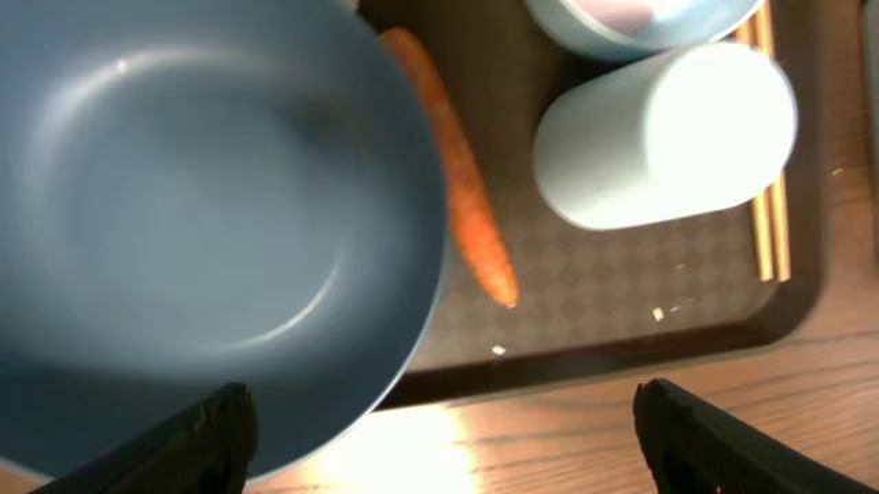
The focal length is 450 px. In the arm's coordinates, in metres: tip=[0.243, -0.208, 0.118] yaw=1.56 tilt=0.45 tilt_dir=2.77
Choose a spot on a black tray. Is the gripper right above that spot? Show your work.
Black tray: pixel (581, 331)
Going straight down, the gripper lands at: (404, 323)
Error right in the image: about 0.096 m
Error up in the image: about -0.014 m
Image right, in the arm's axes = (cos(yaw), sin(yaw)) = (cos(1.56), sin(1.56)) = (0.011, 1.000)
Image up, in the arm's axes = (-sin(yaw), cos(yaw)) = (-1.000, 0.011)
Move = error right * image right + error up * image up = 0.096 * (0.011, 1.000) + (-0.014) * (-1.000, 0.011) = (0.015, 0.096) m
Goal = tip + move = (0.243, -0.208) + (0.015, 0.096) = (0.258, -0.112) m
Distance to move = sqrt(0.015^2 + 0.096^2) = 0.097 m
Lined up (within 0.02 m)? 0.097 >= 0.02, so no
